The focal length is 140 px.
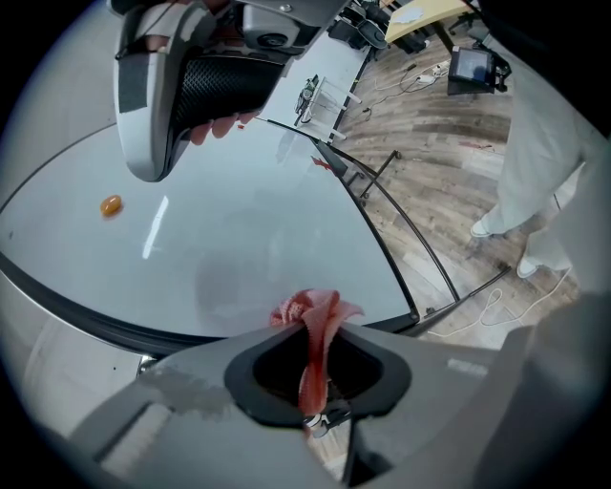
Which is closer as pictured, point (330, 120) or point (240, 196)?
point (240, 196)

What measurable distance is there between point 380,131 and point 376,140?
13.7 cm

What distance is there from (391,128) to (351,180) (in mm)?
730

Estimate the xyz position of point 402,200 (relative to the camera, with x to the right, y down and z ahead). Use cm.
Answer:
(74.0, -36.6, 99.6)

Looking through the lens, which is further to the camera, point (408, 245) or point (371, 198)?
point (371, 198)

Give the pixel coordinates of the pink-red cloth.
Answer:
(307, 308)

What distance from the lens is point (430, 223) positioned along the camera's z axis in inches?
31.41

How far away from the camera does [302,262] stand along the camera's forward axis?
0.190m

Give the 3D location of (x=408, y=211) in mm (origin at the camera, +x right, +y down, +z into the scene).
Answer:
(746, -262, 944)

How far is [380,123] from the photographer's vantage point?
4.152 ft

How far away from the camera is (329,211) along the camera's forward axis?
0.305m

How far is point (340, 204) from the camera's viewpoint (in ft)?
1.140

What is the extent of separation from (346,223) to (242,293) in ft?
0.806

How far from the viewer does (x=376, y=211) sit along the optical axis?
1204 mm

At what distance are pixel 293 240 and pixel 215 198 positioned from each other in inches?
5.36

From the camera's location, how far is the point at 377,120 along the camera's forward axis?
4.289 ft

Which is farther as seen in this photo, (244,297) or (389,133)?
(389,133)

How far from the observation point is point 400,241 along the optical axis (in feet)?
3.217
